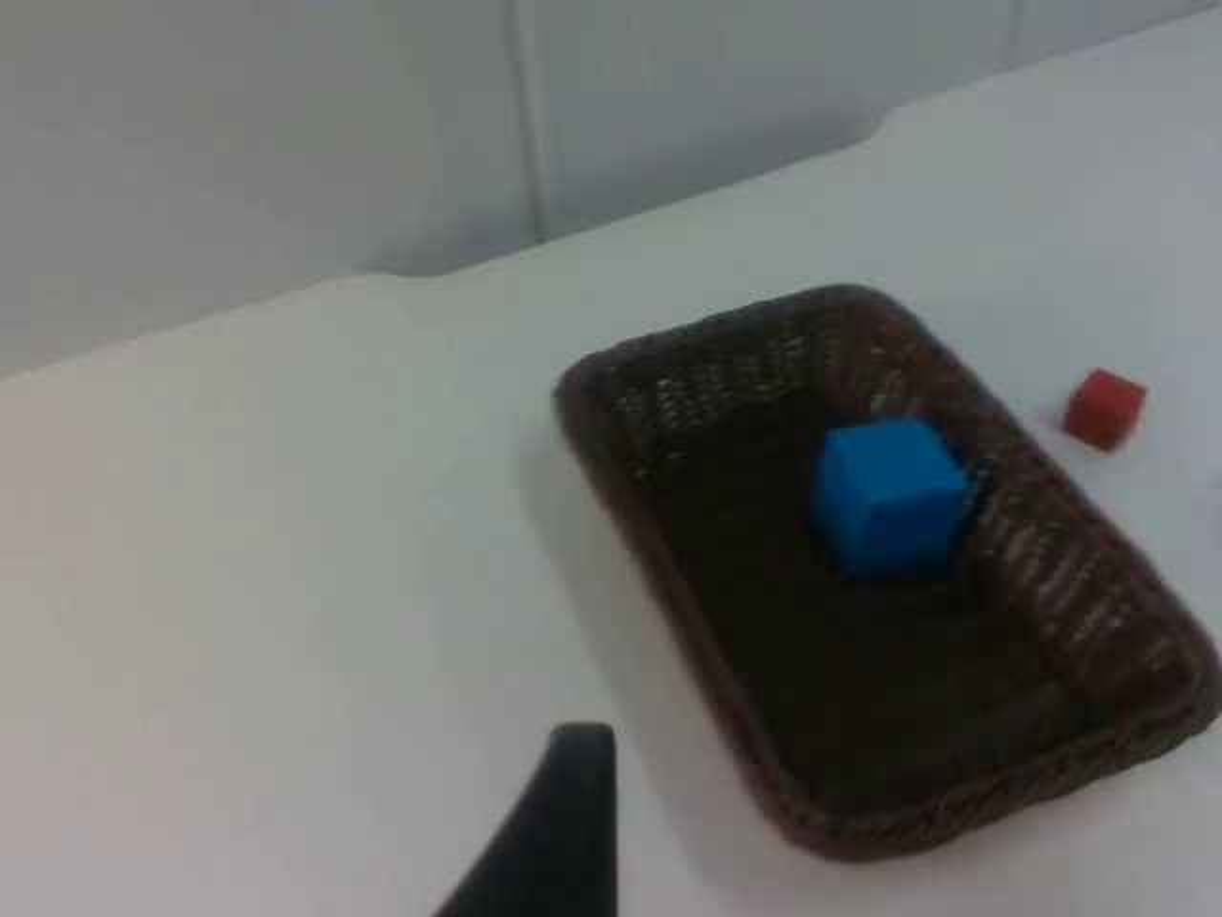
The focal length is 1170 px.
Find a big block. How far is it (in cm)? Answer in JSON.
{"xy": [888, 493], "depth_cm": 51.9}
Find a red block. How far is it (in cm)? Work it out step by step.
Location: (1106, 405)
Endpoints: (1088, 444), (1118, 374)
Apparent span = sqrt((1118 - 1088)^2 + (444 - 374)^2) = 76 px
Actual span ≈ 3.9 cm
Depth = focal length * actual span / apparent span = 1170 * 3.9 / 76 = 60.0 cm
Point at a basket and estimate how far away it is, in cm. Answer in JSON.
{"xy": [621, 480], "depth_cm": 53.0}
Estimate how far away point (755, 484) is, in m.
0.603
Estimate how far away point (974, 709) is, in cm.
50.4
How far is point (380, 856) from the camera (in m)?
0.476
